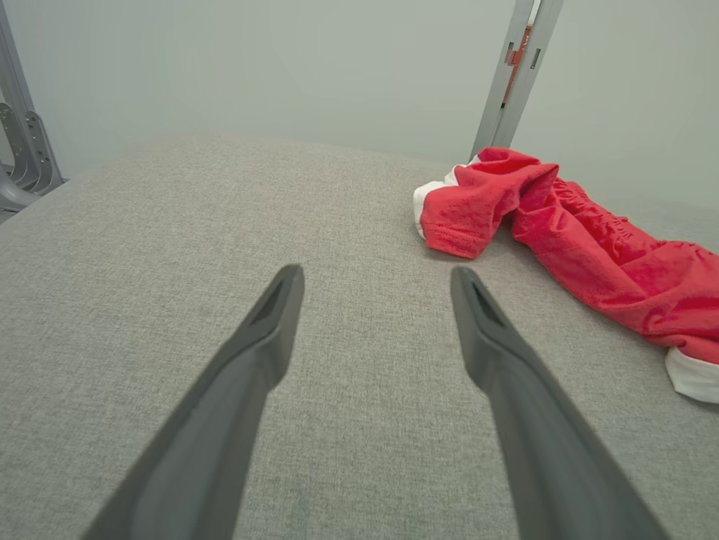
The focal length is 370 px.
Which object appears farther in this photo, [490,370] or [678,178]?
[678,178]

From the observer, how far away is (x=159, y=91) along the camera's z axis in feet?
2.457

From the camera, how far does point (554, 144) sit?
2.458 ft

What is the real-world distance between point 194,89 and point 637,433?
87.1 centimetres

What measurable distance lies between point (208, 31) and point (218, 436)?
2.693ft

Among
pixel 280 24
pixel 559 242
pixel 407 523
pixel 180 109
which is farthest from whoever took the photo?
pixel 180 109

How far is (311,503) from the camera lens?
16.4 centimetres

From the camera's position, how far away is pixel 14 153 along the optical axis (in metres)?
0.828

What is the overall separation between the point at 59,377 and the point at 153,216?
0.150 metres

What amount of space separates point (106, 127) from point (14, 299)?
0.766 m

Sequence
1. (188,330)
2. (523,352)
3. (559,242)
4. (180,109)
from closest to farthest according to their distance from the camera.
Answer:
1. (523,352)
2. (188,330)
3. (559,242)
4. (180,109)

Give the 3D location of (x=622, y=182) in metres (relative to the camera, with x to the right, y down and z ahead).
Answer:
(0.585, -0.195, 0.786)

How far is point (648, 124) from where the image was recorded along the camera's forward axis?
708mm

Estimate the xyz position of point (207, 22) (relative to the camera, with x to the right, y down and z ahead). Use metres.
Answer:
(-0.288, -0.467, 0.665)

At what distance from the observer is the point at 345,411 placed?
192 millimetres

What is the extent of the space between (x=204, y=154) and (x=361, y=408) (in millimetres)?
344

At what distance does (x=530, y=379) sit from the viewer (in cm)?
7.2

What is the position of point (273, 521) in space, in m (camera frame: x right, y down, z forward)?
(-0.037, 0.108, 0.158)

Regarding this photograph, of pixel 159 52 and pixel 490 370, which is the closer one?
pixel 490 370

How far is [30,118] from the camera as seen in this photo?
79.7 cm

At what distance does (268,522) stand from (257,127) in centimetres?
76.8

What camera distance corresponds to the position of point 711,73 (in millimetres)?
642

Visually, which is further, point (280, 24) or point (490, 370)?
point (280, 24)
